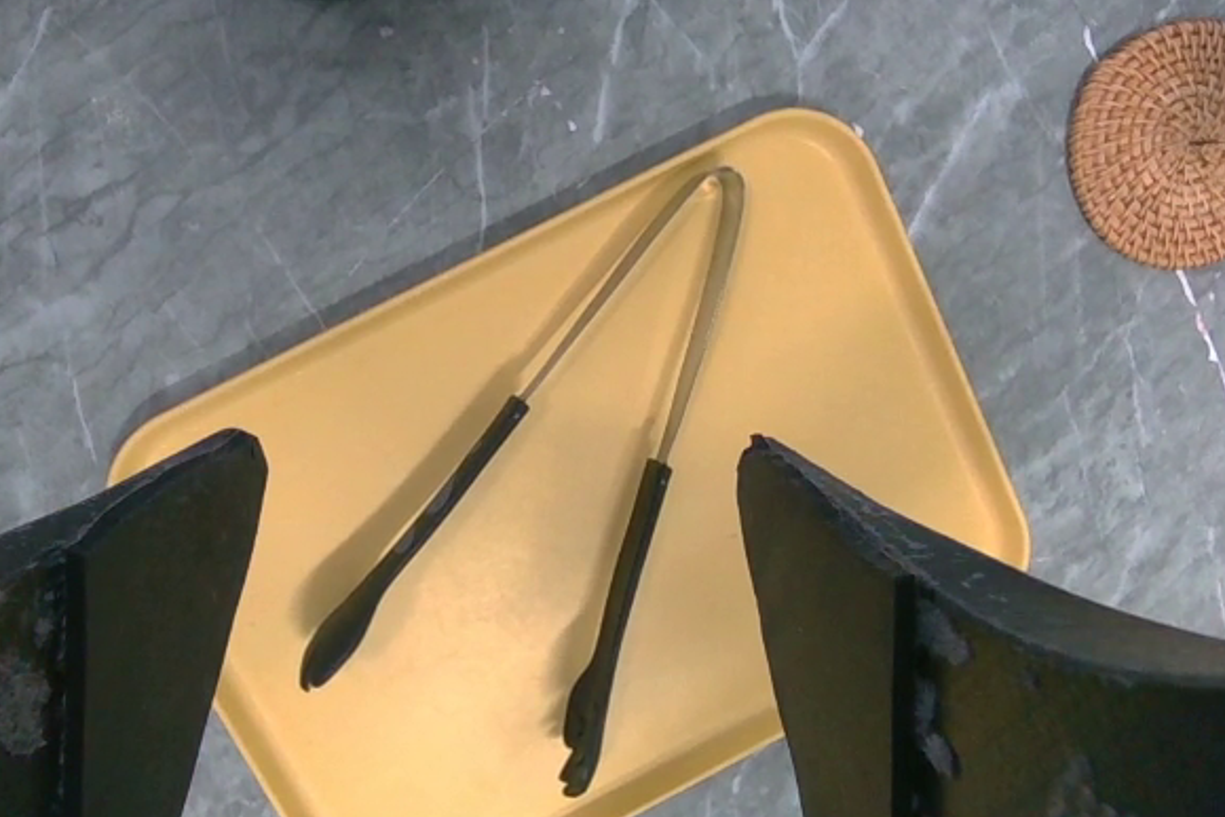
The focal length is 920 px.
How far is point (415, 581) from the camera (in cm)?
34.6
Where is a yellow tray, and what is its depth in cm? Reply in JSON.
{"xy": [406, 758], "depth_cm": 35.4}
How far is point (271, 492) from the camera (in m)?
0.336
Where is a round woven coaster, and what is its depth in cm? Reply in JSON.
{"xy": [1190, 106], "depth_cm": 35.6}
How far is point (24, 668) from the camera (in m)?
0.081
